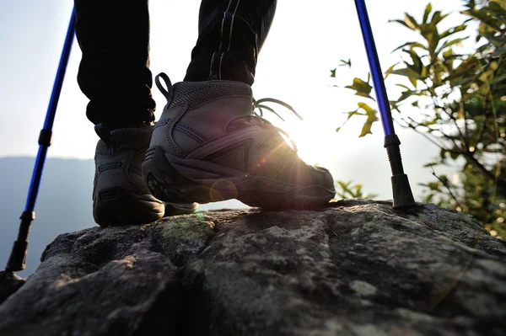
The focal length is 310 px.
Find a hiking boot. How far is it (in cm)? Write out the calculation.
Location: (227, 152)
Endpoints: (158, 122), (331, 198)
Size in the image = sqrt((331 - 158)**2 + (198 - 122)**2) = 189 px
Real size ~ 24.6 cm
Distance = focal length * real size / size in the image = 310 * 24.6 / 189 = 40.3 cm
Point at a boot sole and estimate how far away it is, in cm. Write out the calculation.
Location: (223, 184)
Endpoints: (142, 170), (328, 200)
Size in the image = sqrt((328 - 142)**2 + (200 - 170)**2) = 188 px
Real size ~ 23.7 cm
Distance = focal length * real size / size in the image = 310 * 23.7 / 188 = 39.1 cm
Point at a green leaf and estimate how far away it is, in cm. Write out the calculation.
Location: (411, 45)
Endpoints: (392, 50), (424, 45)
Size in the image = sqrt((424 - 392)**2 + (50 - 45)**2) = 32 px
Real size ~ 5.8 cm
Distance = focal length * real size / size in the image = 310 * 5.8 / 32 = 56.2 cm
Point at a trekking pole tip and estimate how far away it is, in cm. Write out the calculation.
Location: (401, 192)
Endpoints: (398, 174), (405, 206)
Size in the image = sqrt((405 - 398)**2 + (206 - 174)**2) = 33 px
Real size ~ 4.4 cm
Distance = focal length * real size / size in the image = 310 * 4.4 / 33 = 41.3 cm
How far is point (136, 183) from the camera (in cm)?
45.5
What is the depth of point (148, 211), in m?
0.461
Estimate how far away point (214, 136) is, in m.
0.392
